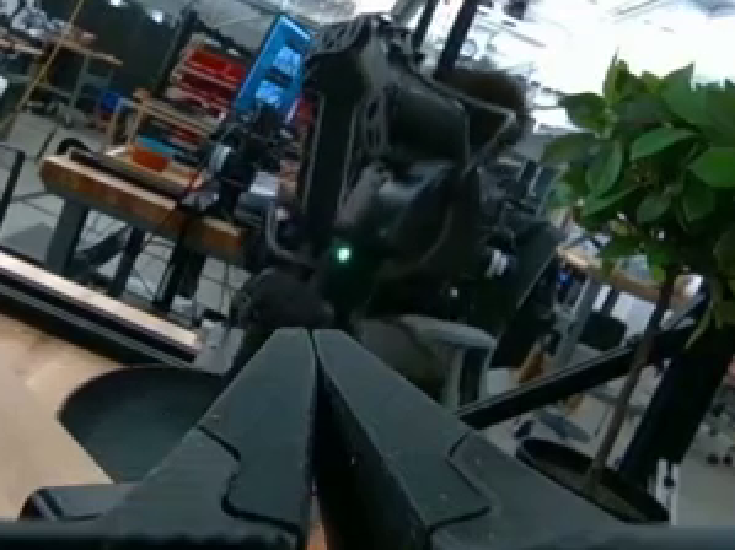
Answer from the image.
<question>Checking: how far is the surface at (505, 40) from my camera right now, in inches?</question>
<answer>Looks like 182.8 inches.</answer>
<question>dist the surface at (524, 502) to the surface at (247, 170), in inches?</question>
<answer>That's roughly 75.0 inches.</answer>
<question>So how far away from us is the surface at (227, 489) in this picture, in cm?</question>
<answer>The surface at (227, 489) sits about 6.2 centimeters away.</answer>
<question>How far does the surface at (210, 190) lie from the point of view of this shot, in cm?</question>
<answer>I'd say 187.6 centimeters.</answer>
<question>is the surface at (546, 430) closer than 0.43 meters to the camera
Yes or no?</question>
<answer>no</answer>
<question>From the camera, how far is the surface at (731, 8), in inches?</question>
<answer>Looks like 179.2 inches.</answer>
